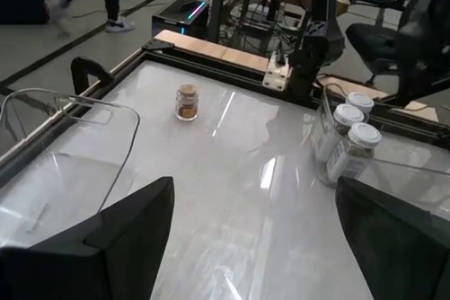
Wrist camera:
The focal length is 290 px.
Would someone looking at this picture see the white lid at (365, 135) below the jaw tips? No.
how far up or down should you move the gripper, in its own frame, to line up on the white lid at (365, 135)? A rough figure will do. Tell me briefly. Move the gripper 0.08 metres down.
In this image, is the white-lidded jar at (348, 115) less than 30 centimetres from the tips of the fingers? No.
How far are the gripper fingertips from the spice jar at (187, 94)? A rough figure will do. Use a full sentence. Measured from the fingertips, the spice jar at (187, 94) is 0.44 metres away.
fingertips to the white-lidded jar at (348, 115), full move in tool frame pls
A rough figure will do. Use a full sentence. Go 0.17 metres to the right, 0.06 metres down and 0.34 metres forward.
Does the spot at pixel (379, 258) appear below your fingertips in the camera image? Yes.
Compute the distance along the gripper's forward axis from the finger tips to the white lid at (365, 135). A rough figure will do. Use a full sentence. Ignoring sideways offset, the white lid at (365, 135) is ahead of the fingertips along the approach axis by 0.31 metres.
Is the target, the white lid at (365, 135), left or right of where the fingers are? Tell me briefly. The white lid at (365, 135) lies to the gripper's right.
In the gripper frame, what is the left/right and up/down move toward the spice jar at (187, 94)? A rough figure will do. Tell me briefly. Go 0.09 metres to the left and 0.05 metres down.
